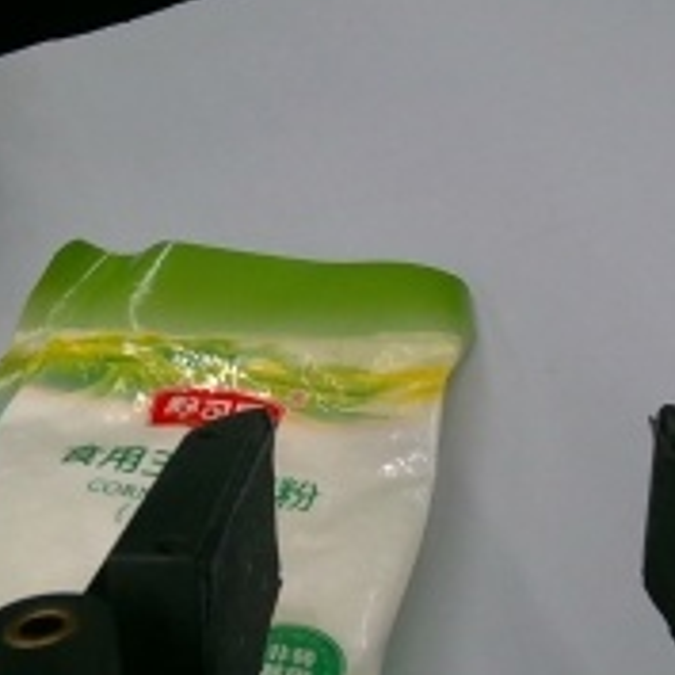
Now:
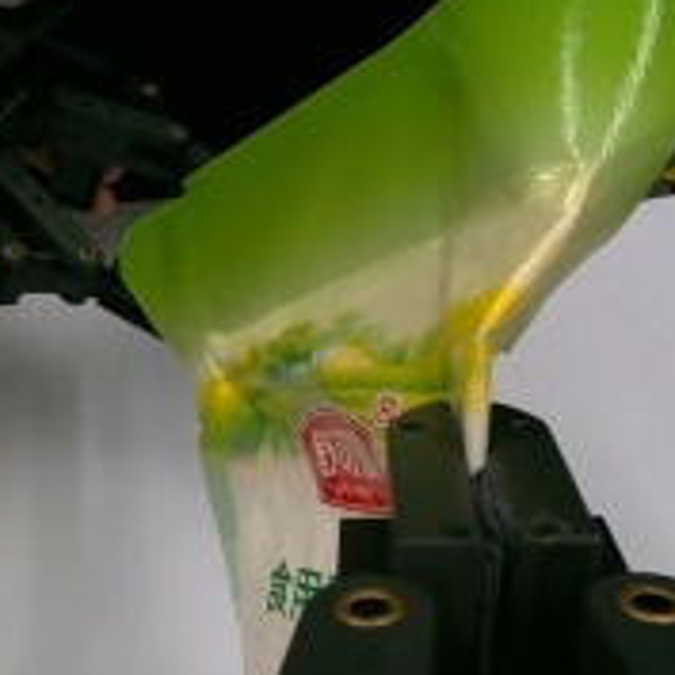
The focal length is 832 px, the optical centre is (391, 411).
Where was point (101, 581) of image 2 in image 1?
out of view
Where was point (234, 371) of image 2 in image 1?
moved
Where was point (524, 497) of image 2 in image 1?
on the gripper
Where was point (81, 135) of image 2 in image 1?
out of view
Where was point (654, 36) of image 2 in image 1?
moved
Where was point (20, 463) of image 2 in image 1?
out of view
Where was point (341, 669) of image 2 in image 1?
on the gripper
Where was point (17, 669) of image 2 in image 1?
out of view
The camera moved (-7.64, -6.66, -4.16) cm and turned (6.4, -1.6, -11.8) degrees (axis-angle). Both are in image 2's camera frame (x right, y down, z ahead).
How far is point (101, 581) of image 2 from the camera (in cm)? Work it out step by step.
Match in image 1: out of view, so can't triangulate
Depth ~ 31.9 cm
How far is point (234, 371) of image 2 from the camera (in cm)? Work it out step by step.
Match in image 1: it moved, so can't triangulate
Depth ~ 16.9 cm
